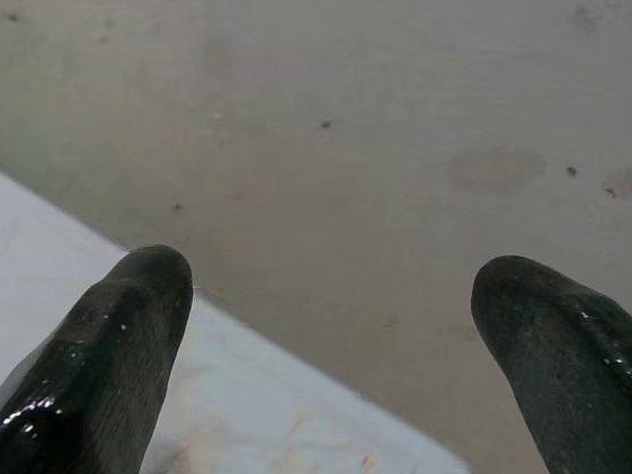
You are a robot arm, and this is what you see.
Q1. Let me know the depth of the point at 585,89.
A: 0.388 m
B: 0.704 m
A1. A

Q2. Which has the larger distance to the camera, the point at 92,119 or the point at 310,127?
A: the point at 92,119
B: the point at 310,127
A2. A

Q3. Depth estimate for the point at 8,313, please.
A: 0.064 m
B: 0.247 m
C: 0.487 m
D: 0.125 m
A3. B

Q4. What's the distance to the point at 210,425 from the camera position?
A: 0.111 m
B: 0.208 m
A4. B

Q5. Estimate how far from the lens the point at 473,222 is.
A: 0.302 m
B: 0.663 m
C: 0.448 m
D: 0.982 m
A5. C

Q6. How far away does the point at 482,150 sit from the point where this was shot?
A: 0.837 m
B: 0.431 m
A6. B

Q7. I want to know how far the point at 473,222 is from the point at 482,150.
A: 0.034 m
B: 0.069 m
C: 0.140 m
A7. B

